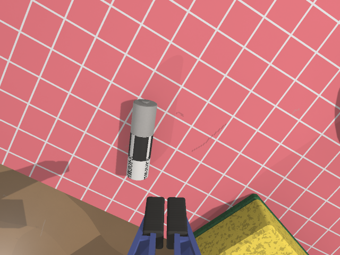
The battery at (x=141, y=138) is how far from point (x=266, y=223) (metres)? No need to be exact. 0.09 m
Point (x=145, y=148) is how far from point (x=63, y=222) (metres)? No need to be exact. 0.10 m
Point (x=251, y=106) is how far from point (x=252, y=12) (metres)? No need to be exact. 0.06 m
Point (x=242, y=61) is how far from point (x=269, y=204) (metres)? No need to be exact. 0.11 m
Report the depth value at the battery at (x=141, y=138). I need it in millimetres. 175 mm
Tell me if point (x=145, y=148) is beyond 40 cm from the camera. no
